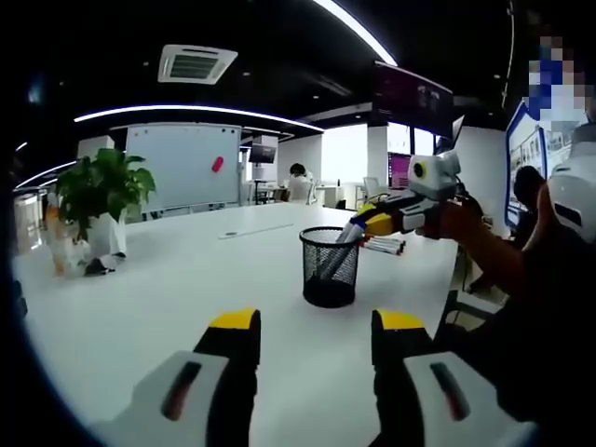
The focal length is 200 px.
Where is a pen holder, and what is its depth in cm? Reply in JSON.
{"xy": [330, 263], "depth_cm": 25.0}
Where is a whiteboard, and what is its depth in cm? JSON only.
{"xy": [181, 153], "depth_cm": 107.7}
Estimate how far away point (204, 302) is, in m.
0.26
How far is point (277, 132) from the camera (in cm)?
597.4
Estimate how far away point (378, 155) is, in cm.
479.2
